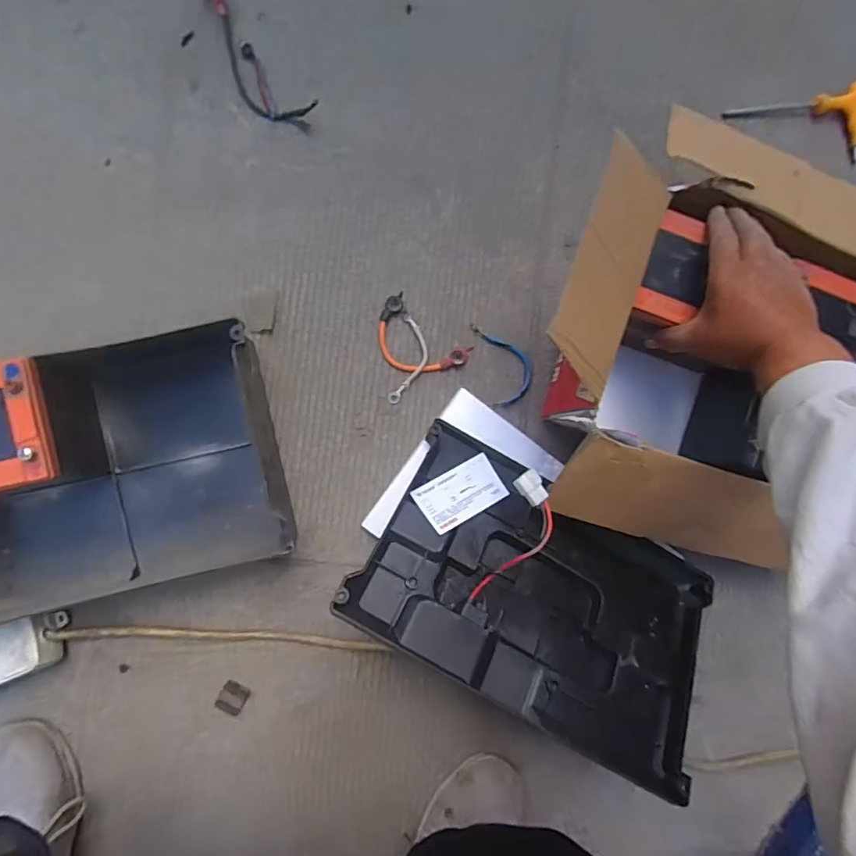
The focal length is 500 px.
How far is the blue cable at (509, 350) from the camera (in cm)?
53.6
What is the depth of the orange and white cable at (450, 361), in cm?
52.4
